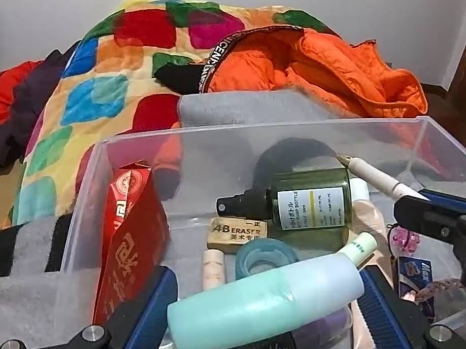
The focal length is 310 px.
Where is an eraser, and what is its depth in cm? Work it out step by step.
Location: (240, 230)
Edge pixels: (208, 232), (266, 236)
Size in the image = √((266 - 208)² + (236 - 232)²) = 58 px
Actual size ≈ 3.9 cm
Distance from the camera = focal length × actual size / size in the image = 310 × 3.9 / 58 = 20.8 cm
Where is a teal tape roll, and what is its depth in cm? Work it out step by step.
Location: (264, 260)
Edge pixels: (235, 262), (290, 246)
Size in the image = √((290 - 235)² + (262 - 246)²) = 57 px
Actual size ≈ 3.6 cm
Distance from the camera = focal length × actual size / size in the image = 310 × 3.6 / 57 = 19.6 cm
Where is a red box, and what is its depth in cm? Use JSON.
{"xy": [130, 238], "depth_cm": 15.7}
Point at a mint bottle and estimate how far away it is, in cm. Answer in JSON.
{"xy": [262, 303], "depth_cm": 9.9}
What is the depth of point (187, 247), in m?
0.212
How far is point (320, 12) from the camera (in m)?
1.578
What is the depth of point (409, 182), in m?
0.260
